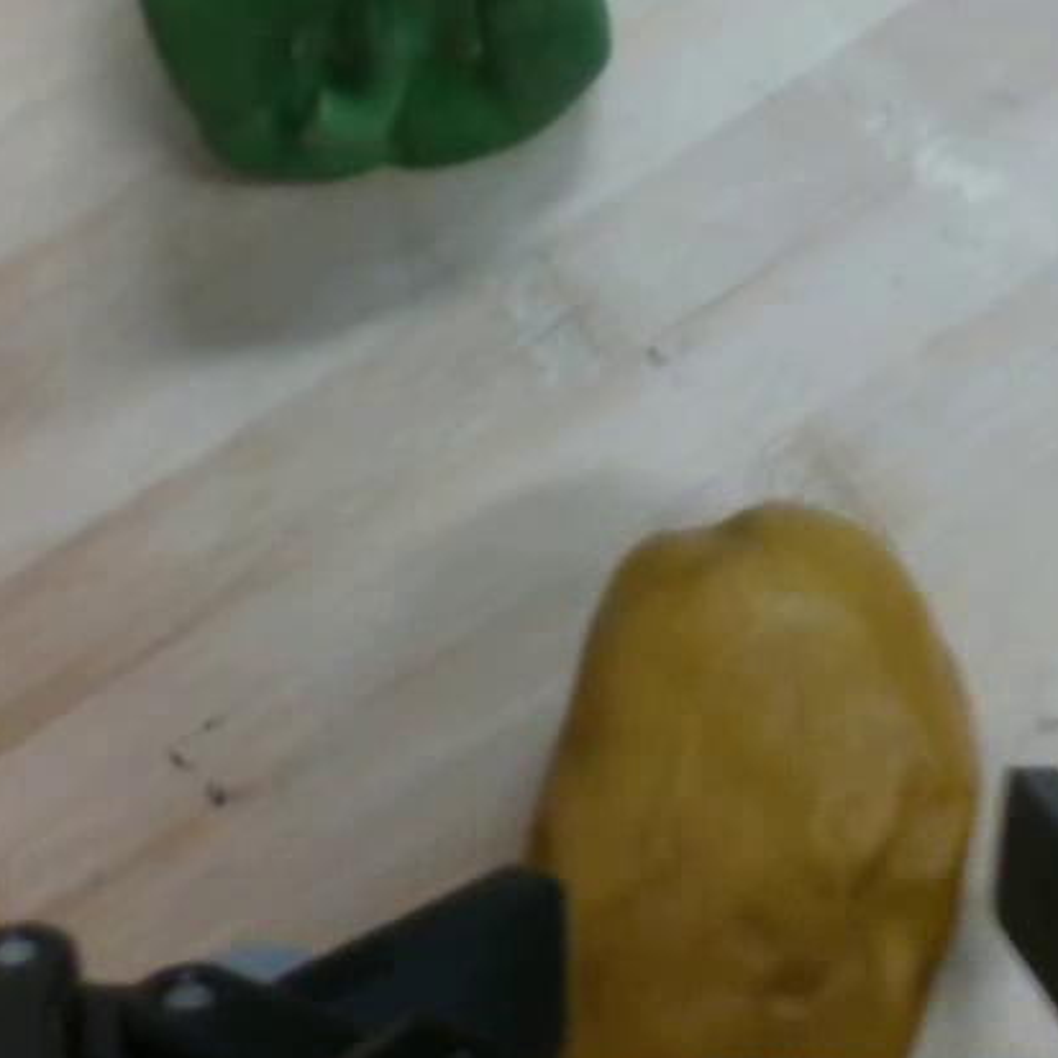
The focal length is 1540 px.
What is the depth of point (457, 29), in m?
0.228
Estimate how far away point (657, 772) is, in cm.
17.4
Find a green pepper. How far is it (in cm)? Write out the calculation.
Location: (331, 57)
Endpoints: (162, 57), (608, 57)
Size in the image = 608 - 162 = 446 px
True size ≈ 6.8 cm
Distance from the camera = focal length * true size / size in the image = 1540 * 6.8 / 446 = 23.5 cm
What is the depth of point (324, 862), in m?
0.230
